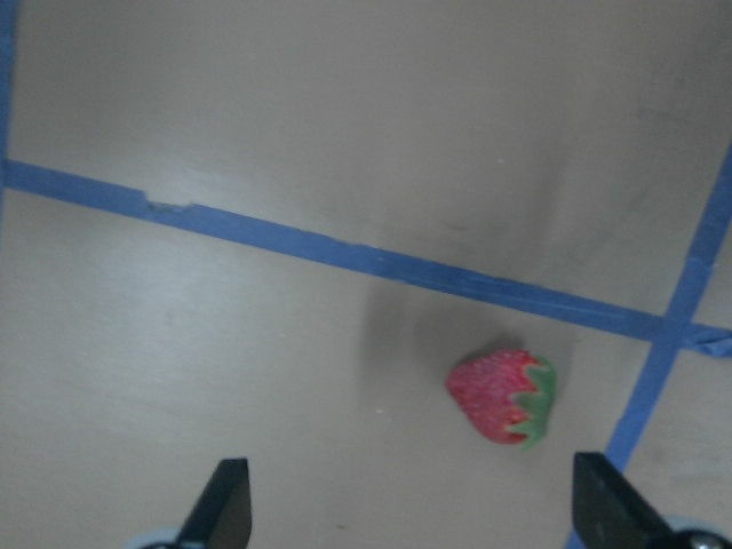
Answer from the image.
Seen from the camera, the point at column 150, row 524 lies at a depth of 8.4 inches.
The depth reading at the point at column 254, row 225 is 7.2 inches.
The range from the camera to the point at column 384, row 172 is 7.0 inches.
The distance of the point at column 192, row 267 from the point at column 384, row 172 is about 2.9 inches.
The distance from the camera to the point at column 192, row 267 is 7.4 inches.
